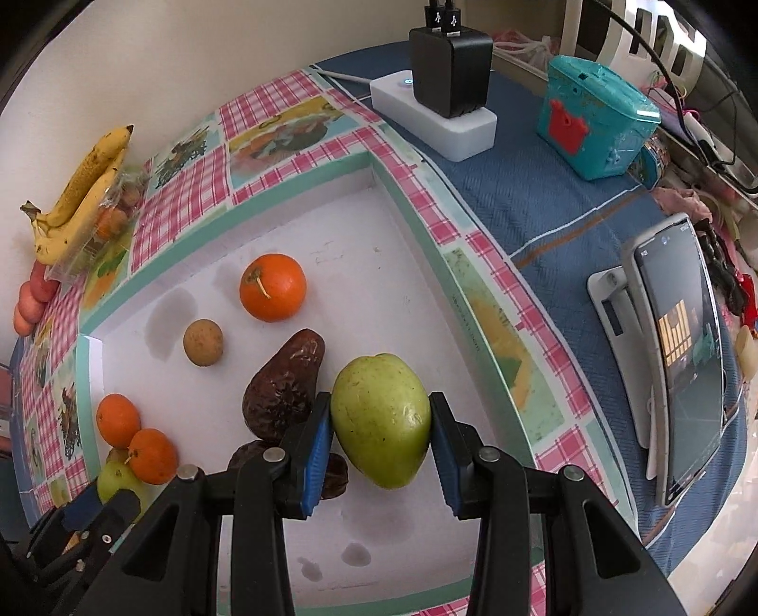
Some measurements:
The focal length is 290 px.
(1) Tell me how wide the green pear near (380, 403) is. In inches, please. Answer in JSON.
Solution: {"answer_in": 1.4}
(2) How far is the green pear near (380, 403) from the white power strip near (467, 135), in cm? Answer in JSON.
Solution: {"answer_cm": 18.2}
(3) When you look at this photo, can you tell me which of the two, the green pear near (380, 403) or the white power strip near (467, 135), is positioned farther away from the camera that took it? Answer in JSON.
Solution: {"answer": "white power strip"}
